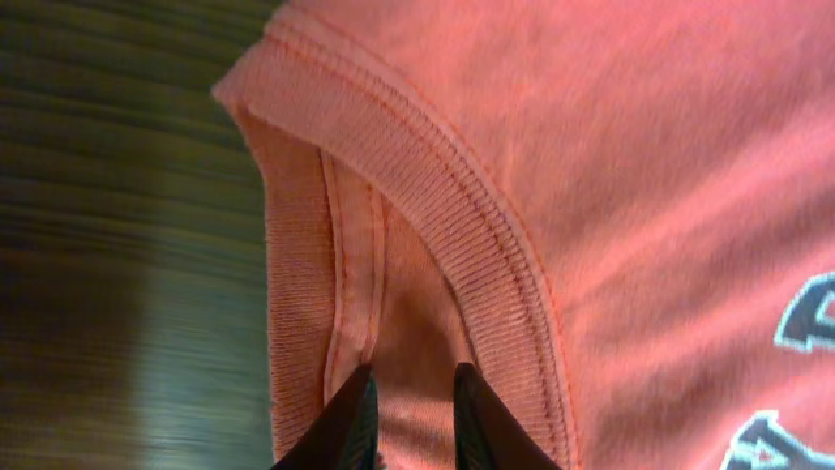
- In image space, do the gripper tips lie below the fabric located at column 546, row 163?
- Yes.
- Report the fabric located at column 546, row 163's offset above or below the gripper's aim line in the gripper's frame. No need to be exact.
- 4 cm up.
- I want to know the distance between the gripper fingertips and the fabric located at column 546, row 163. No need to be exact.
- 6 cm.
